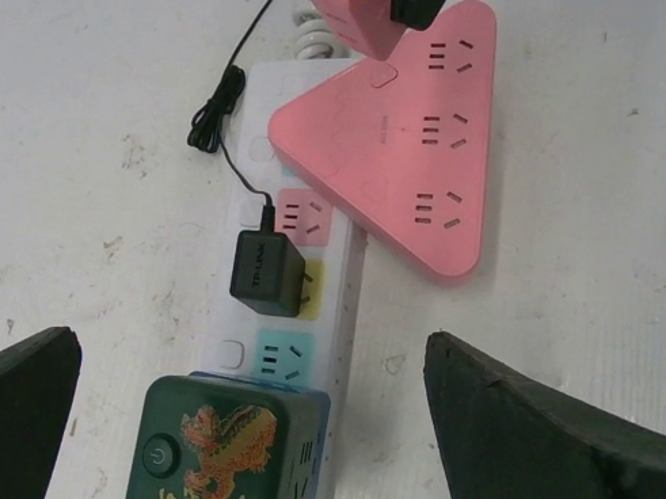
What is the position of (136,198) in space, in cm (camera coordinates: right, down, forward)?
(-13.9, -3.6, 40.2)

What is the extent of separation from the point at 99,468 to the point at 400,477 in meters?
0.191

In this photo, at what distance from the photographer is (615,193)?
34.1 cm

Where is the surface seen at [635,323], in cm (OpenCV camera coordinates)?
(15.7, 3.9, 32.3)

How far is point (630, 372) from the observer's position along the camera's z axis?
0.317 meters

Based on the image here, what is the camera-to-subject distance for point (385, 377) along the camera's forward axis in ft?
1.114

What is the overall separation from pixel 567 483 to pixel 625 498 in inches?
0.50

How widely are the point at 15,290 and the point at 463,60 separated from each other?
0.335 metres

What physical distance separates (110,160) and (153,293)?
0.108 meters

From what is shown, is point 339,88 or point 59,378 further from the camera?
point 339,88

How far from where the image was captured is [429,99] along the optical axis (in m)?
0.313

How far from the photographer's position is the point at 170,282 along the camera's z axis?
38.1 cm

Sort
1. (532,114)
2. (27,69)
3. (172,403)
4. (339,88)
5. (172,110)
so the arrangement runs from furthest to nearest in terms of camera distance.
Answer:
(27,69) > (172,110) > (532,114) > (339,88) > (172,403)

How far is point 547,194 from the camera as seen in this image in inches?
13.72

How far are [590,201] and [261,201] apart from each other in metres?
0.185

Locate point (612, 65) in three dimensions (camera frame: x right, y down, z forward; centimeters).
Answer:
(15.9, -10.5, 35.9)

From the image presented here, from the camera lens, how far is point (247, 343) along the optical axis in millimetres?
329

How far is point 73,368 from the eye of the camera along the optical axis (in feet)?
0.454

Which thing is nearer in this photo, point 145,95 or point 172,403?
point 172,403

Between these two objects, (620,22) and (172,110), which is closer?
(620,22)

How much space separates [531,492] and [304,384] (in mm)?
235

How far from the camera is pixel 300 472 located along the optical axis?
0.724ft

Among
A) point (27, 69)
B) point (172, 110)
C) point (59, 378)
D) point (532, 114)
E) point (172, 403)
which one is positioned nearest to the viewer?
point (59, 378)
